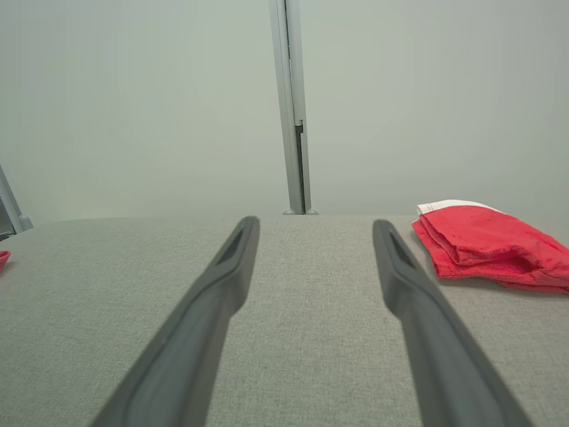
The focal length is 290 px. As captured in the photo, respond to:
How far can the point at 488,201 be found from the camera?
727 millimetres

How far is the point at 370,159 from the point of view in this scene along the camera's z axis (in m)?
0.761

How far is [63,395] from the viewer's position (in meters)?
0.256

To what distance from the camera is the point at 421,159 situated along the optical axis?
728 millimetres

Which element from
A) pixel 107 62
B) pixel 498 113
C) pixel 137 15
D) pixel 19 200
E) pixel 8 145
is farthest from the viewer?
pixel 19 200

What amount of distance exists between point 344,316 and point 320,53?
636 millimetres

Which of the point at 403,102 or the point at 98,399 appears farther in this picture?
the point at 403,102

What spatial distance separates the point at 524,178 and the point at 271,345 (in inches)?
31.55

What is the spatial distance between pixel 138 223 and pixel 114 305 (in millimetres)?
269

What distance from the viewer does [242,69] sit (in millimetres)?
739

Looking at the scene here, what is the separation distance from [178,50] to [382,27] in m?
0.509

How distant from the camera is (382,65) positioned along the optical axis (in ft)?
2.173

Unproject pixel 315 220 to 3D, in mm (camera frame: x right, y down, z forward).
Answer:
(54, 11, 509)

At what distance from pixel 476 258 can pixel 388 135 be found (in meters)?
0.510

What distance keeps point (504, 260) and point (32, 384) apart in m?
0.473

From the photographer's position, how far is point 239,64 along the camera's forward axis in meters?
0.735

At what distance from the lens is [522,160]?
2.189 feet

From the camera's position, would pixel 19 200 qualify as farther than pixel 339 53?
Yes

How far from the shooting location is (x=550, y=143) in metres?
0.635

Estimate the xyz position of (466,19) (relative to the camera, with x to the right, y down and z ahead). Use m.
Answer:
(0.406, -0.436, 0.581)

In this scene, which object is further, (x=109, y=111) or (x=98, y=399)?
(x=109, y=111)

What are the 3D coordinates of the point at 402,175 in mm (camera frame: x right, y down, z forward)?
(324, -105, 757)

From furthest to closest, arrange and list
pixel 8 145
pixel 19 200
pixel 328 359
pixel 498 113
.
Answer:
1. pixel 19 200
2. pixel 8 145
3. pixel 498 113
4. pixel 328 359
